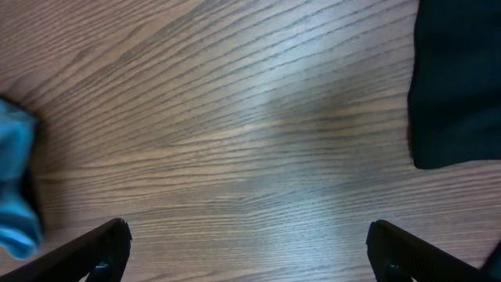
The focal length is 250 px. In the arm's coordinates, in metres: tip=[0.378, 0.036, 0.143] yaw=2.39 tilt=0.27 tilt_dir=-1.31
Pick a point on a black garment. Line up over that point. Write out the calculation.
Black garment: pixel (455, 94)
Going straight down, the gripper lands at: (285, 132)
Gap right in the picture ≈ 0.127 m
Gap up in the picture ≈ 0.041 m
Picture right, in the arm's axes = (cos(yaw), sin(yaw)) = (cos(2.39), sin(2.39)) = (-0.731, 0.683)
Picture up, in the arm's axes = (-sin(yaw), cos(yaw)) = (-0.683, -0.731)
Move = gap right × picture right + gap up × picture up = 0.127 × (-0.731, 0.683) + 0.041 × (-0.683, -0.731) = (-0.121, 0.057) m
Goal = tip + move = (0.378, 0.036) + (-0.121, 0.057) = (0.257, 0.093) m
Length of the move = √((-0.121)² + 0.057²) = 0.134 m
Lined up before the move (within 0.02 m)? 0.134 ≥ 0.02, so no
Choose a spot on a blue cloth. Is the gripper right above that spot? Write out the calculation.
Blue cloth: pixel (19, 220)
Going straight down, the gripper lands at: (285, 132)
Gap right in the picture ≈ -0.334 m
Gap up in the picture ≈ -0.134 m
Picture right, in the arm's axes = (cos(yaw), sin(yaw)) = (cos(2.39), sin(2.39)) = (-0.731, 0.683)
Picture up, in the arm's axes = (-sin(yaw), cos(yaw)) = (-0.683, -0.731)
Move = gap right × picture right + gap up × picture up = -0.334 × (-0.731, 0.683) + (-0.134) × (-0.683, -0.731) = (0.336, -0.130) m
Goal = tip + move = (0.378, 0.036) + (0.336, -0.130) = (0.714, -0.094) m
Length of the move = √(0.336² + (-0.130)²) = 0.360 m
Lined up (within 0.02 m)? 0.360 ≥ 0.02, so no
